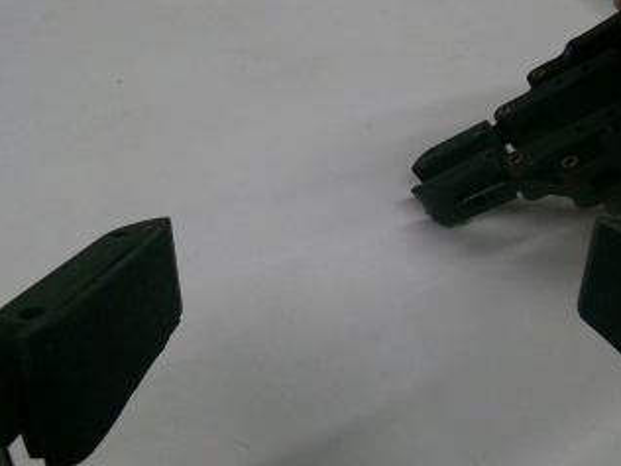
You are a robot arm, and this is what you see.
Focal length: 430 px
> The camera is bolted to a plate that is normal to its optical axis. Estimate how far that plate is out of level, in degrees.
36
